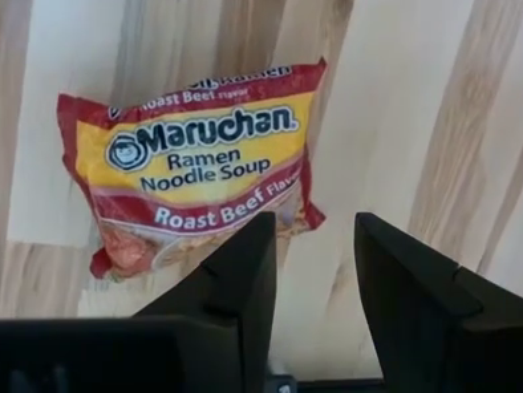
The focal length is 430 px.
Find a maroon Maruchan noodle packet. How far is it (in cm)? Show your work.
Position in the image: (194, 167)
Edge pixels: (81, 188), (308, 158)
Apparent size = √((308 − 81)² + (188 − 158)²) = 229 px
Actual size ≈ 12.1 cm
Distance from the camera = focal length × actual size / apparent size = 430 × 12.1 / 229 = 22.7 cm
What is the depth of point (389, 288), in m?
0.08
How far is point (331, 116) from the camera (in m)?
0.28
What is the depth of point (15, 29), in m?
0.22
